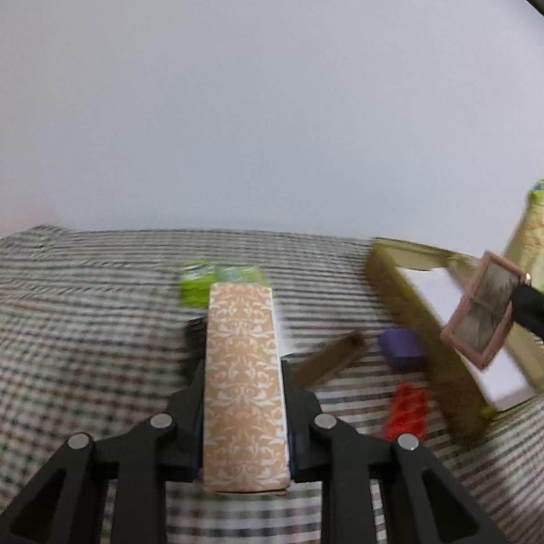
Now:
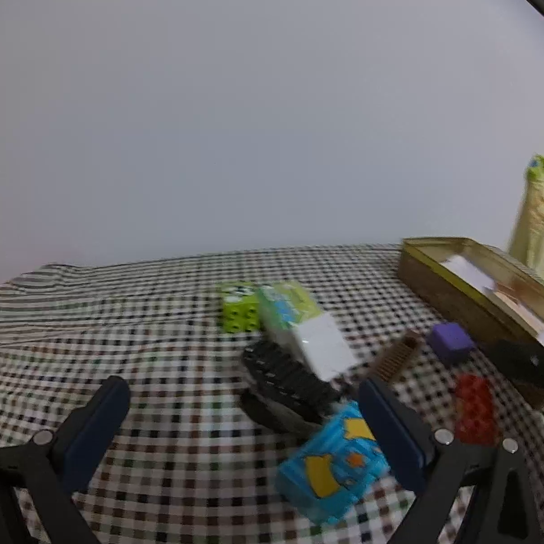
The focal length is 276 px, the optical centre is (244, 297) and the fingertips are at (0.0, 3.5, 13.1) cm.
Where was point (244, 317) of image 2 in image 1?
[203, 294]
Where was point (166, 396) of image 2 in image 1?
[119, 357]
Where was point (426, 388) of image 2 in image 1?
[362, 389]
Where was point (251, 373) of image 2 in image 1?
[191, 345]
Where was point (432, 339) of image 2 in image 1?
[382, 341]
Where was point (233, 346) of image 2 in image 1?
[188, 319]
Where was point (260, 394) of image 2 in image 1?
[196, 365]
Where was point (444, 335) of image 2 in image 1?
[392, 339]
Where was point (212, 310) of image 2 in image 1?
[177, 283]
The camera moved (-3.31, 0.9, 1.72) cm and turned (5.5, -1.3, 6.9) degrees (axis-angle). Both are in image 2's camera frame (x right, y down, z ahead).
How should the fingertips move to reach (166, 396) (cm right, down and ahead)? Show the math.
Same point in image 1: (119, 357)
Lens distortion: too large to triangulate
Estimated depth ≈ 18.3 cm
Right of the camera ≈ -5.6 cm
Down from the camera ≈ 7.1 cm
Offset = (right, down, depth) - fingertips = (-5.6, 7.1, 18.3) - (0.0, 3.5, 13.1) = (-5.6, 3.6, 5.2) cm
Is that point where the fingertips would close? no
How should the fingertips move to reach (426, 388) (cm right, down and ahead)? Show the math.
Same point in image 1: (362, 389)
Lens distortion: too large to triangulate
Estimated depth ≈ 17.5 cm
Right of the camera ≈ 14.4 cm
Down from the camera ≈ 7.3 cm
Offset = (right, down, depth) - fingertips = (14.4, 7.3, 17.5) - (0.0, 3.5, 13.1) = (14.4, 3.8, 4.4) cm
Is that point where the fingertips would close? no
